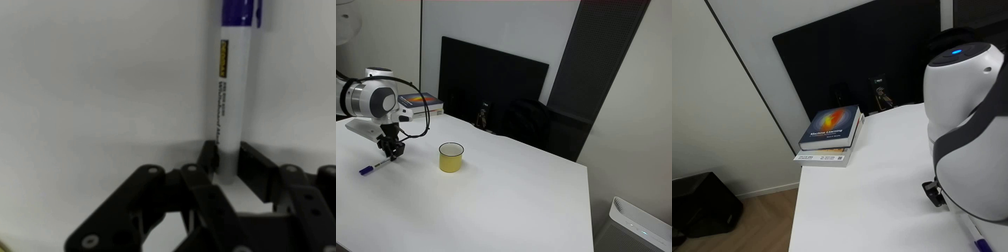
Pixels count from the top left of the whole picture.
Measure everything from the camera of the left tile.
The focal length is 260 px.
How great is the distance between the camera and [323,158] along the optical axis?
16.6 centimetres

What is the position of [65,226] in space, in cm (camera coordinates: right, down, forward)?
(-7.8, 7.7, 19.9)

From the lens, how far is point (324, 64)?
144mm

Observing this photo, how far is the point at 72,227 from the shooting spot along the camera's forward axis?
0.654ft

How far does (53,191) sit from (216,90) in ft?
0.441

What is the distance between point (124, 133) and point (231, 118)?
0.226 feet

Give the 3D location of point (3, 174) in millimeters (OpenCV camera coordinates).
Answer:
(-113, 34, 184)

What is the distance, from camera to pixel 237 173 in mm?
158

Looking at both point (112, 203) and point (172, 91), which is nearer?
point (112, 203)

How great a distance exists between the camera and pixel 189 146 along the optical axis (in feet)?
0.553

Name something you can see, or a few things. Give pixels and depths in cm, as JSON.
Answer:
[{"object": "whole marker", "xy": [232, 94], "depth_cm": 13.6}]

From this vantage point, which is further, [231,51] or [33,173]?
[33,173]

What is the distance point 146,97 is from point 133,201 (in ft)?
0.241

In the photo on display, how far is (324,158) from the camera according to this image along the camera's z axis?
0.166 m

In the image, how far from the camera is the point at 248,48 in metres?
0.130

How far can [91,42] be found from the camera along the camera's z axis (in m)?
0.148
